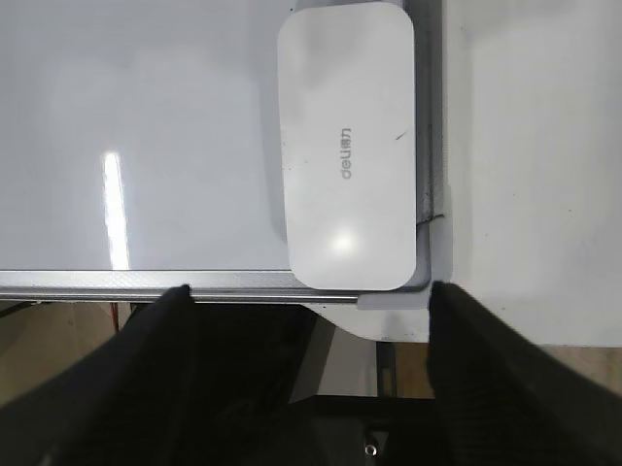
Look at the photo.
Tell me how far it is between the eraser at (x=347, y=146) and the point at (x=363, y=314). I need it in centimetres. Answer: About 10.7 centimetres apart.
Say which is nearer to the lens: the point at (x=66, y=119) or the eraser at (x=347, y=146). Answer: The eraser at (x=347, y=146) sits closer.
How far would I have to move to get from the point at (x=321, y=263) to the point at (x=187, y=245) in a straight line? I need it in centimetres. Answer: Roughly 8.9 centimetres in a straight line.
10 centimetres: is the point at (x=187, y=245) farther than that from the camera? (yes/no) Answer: yes
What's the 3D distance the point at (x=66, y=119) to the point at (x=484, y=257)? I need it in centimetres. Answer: Straight line: 24.9 centimetres.
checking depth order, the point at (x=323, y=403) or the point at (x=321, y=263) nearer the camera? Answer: The point at (x=321, y=263) is closer.
